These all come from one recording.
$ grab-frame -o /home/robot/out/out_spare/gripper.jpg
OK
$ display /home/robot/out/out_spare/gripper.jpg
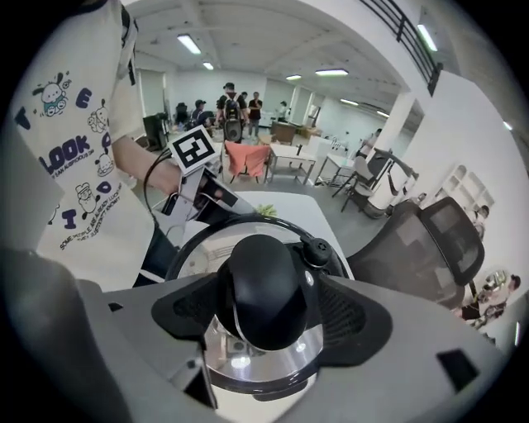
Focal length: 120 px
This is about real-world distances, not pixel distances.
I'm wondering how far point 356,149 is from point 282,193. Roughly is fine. 6.8 metres
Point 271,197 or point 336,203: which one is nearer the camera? Point 271,197
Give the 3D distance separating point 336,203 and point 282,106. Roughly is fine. 5.5 metres
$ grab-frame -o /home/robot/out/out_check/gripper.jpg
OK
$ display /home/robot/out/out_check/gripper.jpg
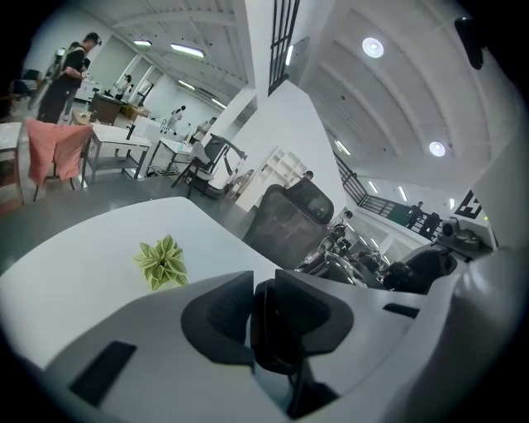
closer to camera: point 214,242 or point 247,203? Point 214,242
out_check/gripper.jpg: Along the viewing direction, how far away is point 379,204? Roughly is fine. 4.2 metres
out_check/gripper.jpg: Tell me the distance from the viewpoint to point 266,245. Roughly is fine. 0.8 metres
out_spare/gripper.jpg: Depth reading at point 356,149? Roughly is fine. 5.0 metres
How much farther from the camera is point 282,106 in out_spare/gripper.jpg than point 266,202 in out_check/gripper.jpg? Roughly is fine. 4.0 metres
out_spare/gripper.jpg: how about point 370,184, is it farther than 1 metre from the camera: Yes
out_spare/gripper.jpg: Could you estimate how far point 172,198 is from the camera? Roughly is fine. 0.2 metres
